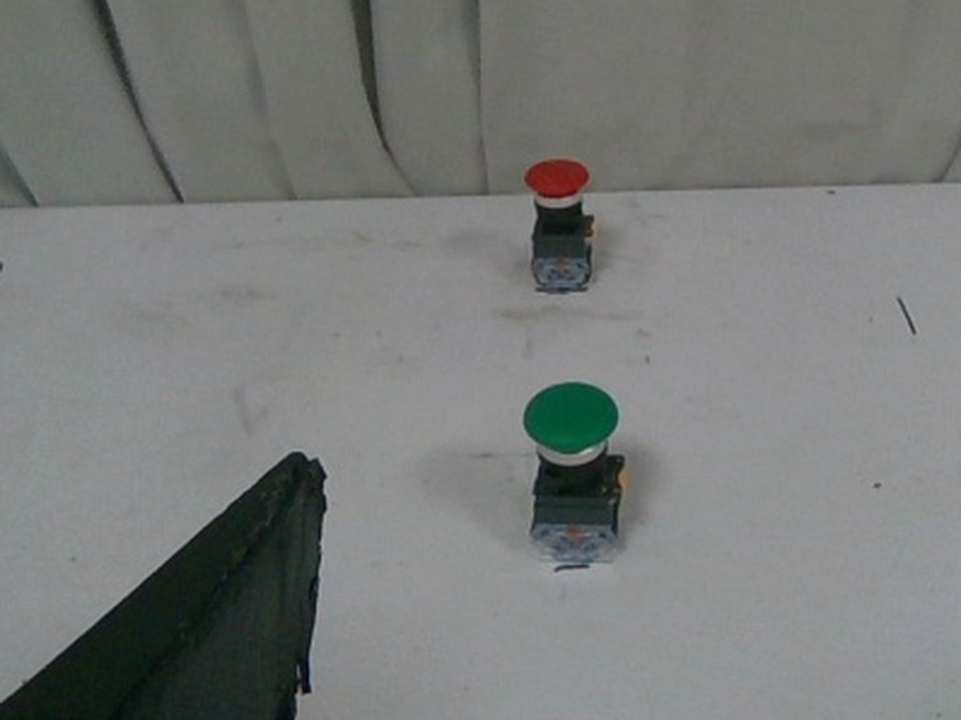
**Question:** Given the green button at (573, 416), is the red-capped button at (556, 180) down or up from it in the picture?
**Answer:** up

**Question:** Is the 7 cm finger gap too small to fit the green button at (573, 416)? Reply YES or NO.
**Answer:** NO

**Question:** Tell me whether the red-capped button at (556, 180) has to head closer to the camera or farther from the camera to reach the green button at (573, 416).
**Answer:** closer

